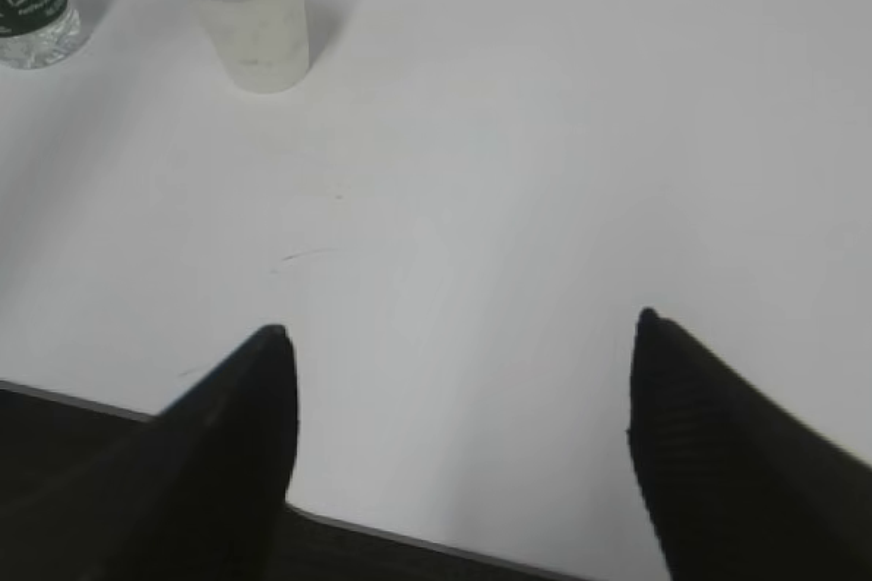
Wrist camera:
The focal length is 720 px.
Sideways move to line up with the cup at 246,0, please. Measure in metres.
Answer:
left by 0.112
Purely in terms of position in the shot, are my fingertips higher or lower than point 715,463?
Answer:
higher
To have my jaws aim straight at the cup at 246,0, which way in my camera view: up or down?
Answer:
up
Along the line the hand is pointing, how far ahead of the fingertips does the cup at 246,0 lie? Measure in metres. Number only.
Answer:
0.307
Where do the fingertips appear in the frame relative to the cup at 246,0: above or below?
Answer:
below
